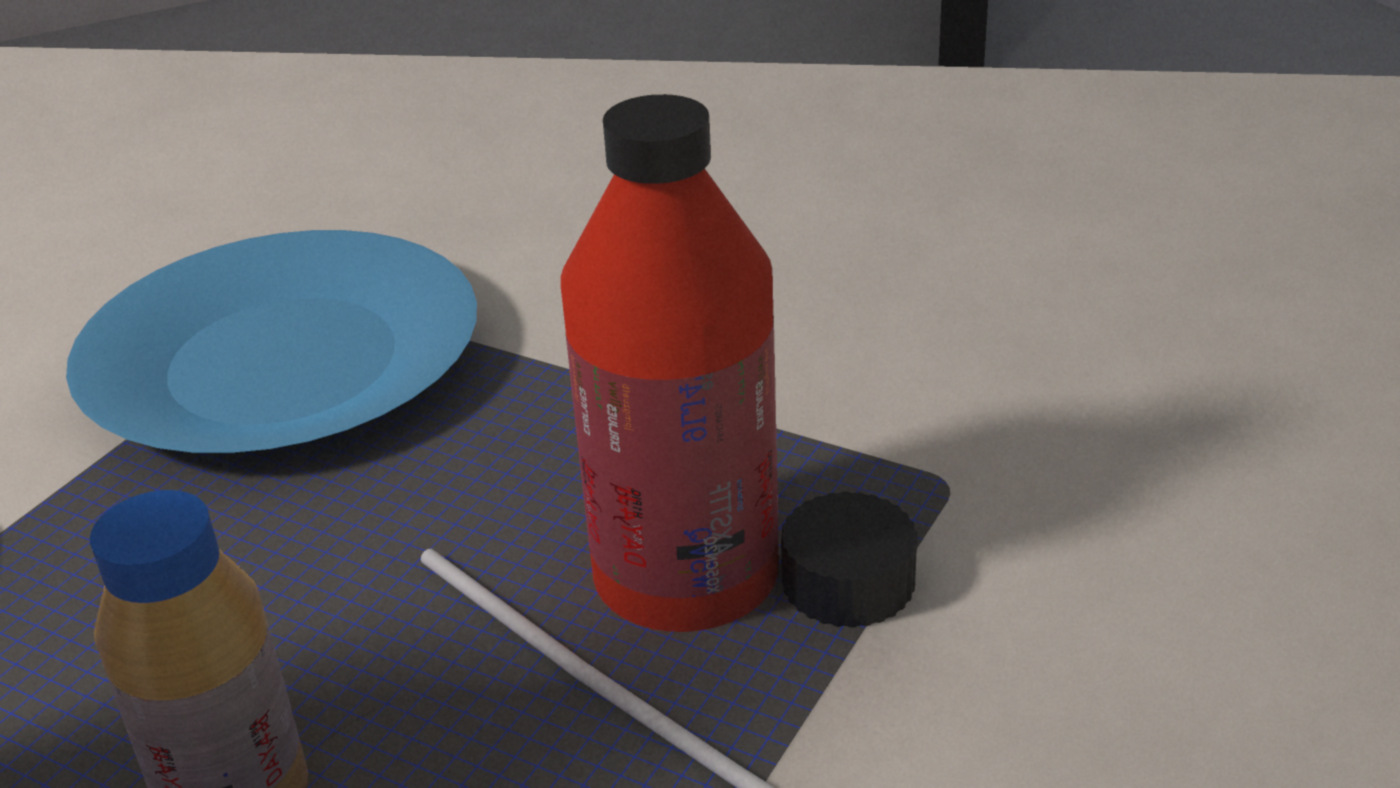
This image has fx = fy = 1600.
Q: If I drew a straight line from the bottle at pixel [190, 651] to the cap at pixel [848, 559], how long would it be, in m? Roughly is fine. Answer in a sentence.
A: The bottle at pixel [190, 651] and the cap at pixel [848, 559] sit about 0.21 m from each other.
Q: How much distance lies between the plate at pixel [271, 341] and pixel [704, 311], point to point, in m? Roughly is fine. Answer in a sentence.
A: The Euclidean distance from the plate at pixel [271, 341] to pixel [704, 311] measures 0.28 m.
Q: I need to know if the cap at pixel [848, 559] is closer than 1 m to the camera. (yes/no)
A: Yes.
